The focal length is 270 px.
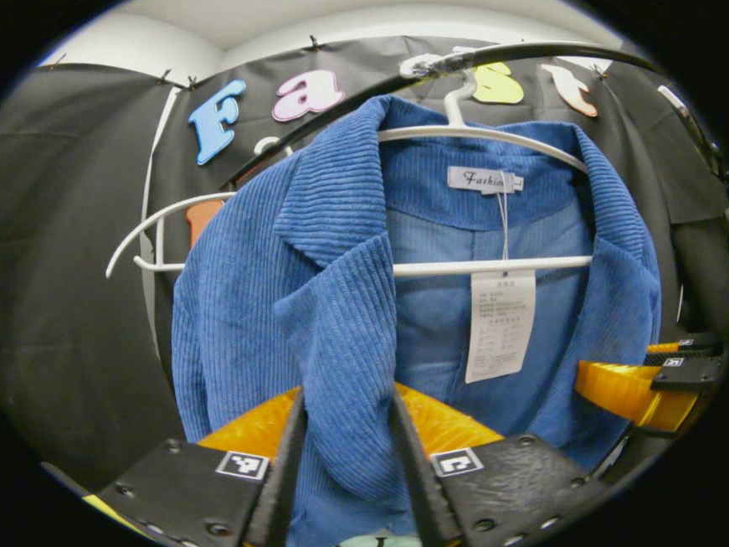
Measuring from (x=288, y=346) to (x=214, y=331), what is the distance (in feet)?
0.150

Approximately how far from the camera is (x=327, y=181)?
11.9 centimetres

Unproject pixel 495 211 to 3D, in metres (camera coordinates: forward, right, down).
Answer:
(0.149, 0.082, -0.043)

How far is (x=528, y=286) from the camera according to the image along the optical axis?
0.475 ft

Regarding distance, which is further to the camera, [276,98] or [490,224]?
[276,98]

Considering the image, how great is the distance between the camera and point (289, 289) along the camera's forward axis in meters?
0.133

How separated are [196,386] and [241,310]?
0.075m

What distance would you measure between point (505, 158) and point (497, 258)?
2.91 inches

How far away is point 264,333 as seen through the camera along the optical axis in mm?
135

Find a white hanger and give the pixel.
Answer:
(482, 132)

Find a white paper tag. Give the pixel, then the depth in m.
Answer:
[502, 324], 0.150 m

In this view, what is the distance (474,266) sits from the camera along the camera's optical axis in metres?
0.141

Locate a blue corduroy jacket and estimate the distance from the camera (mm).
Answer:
(283, 299), 129 mm

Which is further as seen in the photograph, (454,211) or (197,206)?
(197,206)

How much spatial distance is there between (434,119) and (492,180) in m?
0.058

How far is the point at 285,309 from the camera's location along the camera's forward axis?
0.412ft

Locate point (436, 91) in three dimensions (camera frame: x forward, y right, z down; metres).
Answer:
(0.548, 0.205, -0.555)

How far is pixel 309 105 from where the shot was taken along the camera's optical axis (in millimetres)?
594

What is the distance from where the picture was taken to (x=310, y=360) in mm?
116
